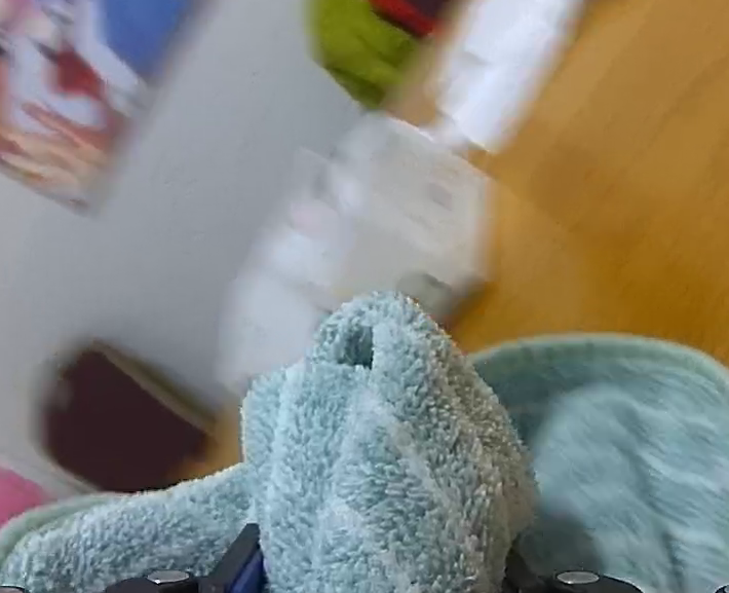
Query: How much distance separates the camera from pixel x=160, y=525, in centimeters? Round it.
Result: Somewhere near 13 cm.
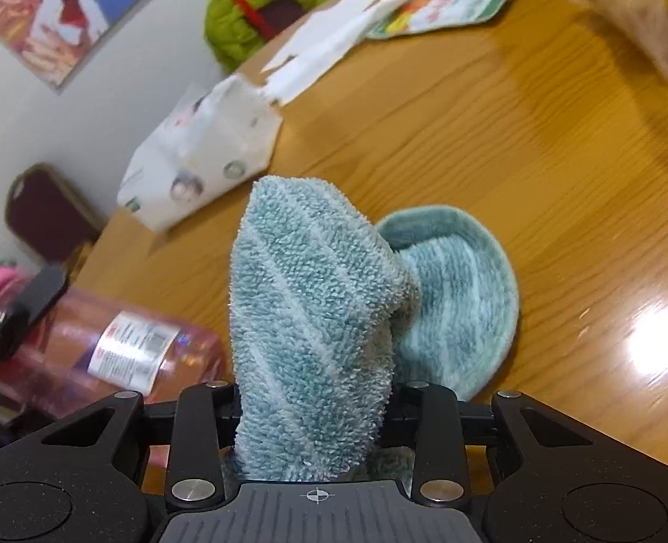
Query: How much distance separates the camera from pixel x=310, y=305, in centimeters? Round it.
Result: Somewhere near 9 cm.
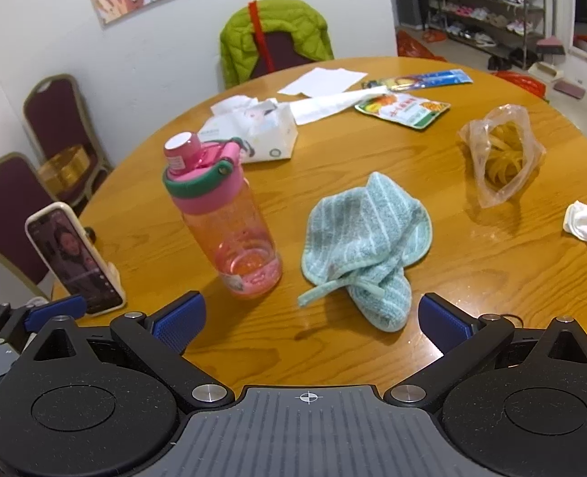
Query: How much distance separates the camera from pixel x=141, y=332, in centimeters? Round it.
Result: Somewhere near 8 cm.
